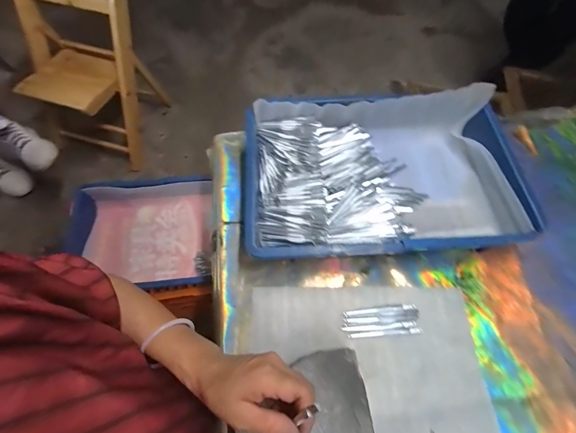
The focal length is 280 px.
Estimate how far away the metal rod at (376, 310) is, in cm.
40.9
